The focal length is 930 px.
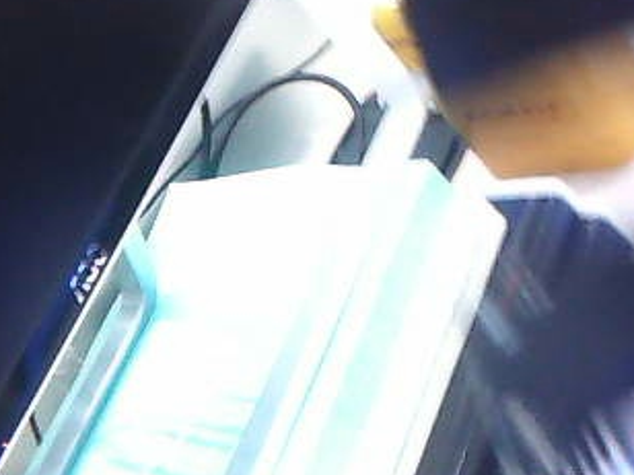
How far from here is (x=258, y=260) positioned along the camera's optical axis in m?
0.45

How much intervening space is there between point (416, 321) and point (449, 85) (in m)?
0.26

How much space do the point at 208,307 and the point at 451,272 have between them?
119mm

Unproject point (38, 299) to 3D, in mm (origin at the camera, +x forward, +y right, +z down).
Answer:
(348, -106, 24)

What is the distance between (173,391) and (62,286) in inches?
3.82

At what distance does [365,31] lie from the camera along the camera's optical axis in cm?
55.4

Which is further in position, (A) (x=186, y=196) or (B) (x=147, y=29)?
(A) (x=186, y=196)

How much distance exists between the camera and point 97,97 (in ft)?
1.22

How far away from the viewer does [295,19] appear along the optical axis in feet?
2.15

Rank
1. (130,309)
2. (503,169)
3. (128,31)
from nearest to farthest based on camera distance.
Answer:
(128,31), (130,309), (503,169)

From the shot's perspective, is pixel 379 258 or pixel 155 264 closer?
pixel 379 258

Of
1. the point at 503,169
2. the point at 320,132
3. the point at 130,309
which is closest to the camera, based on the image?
the point at 130,309

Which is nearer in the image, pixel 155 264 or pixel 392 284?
pixel 392 284

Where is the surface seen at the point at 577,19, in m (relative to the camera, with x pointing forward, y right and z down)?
(0.147, 0.039, -0.033)

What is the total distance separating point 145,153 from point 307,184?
102 mm

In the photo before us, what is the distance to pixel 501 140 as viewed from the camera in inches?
19.60

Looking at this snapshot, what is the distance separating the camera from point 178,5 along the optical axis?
1.323ft

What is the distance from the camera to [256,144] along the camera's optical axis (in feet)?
2.07

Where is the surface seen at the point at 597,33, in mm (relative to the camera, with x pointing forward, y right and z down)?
(151, 43, -32)

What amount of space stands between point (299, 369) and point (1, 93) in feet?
0.53

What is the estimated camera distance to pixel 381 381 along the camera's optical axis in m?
0.40

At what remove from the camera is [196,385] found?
1.393 ft

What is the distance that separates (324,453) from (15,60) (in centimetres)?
19.3
